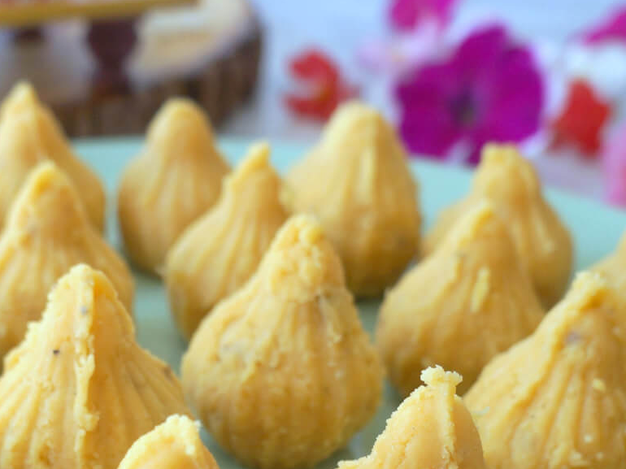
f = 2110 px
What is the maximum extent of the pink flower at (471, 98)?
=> 35 mm
